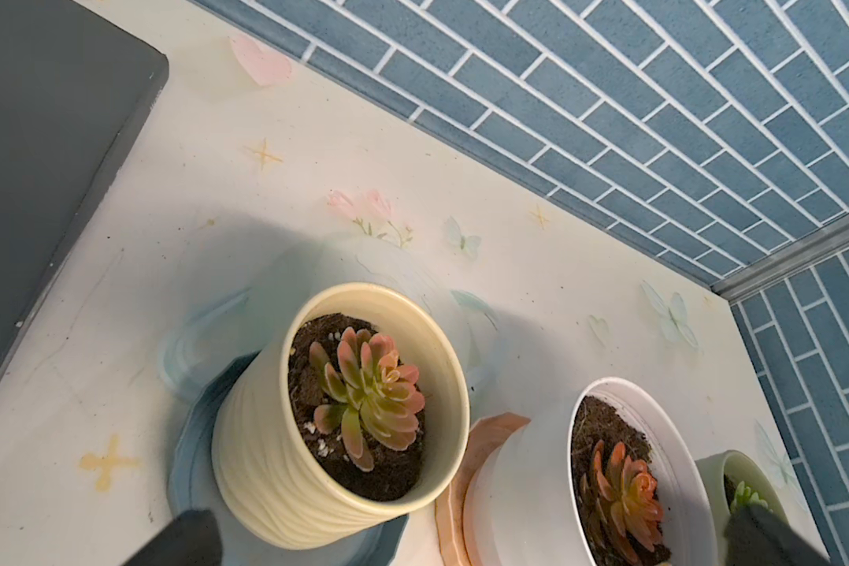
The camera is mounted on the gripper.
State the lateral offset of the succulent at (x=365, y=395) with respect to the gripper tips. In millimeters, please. left by 52 mm
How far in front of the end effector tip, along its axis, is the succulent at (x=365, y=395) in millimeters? roughly 126 mm
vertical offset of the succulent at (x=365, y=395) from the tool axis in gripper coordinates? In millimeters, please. down by 101 mm
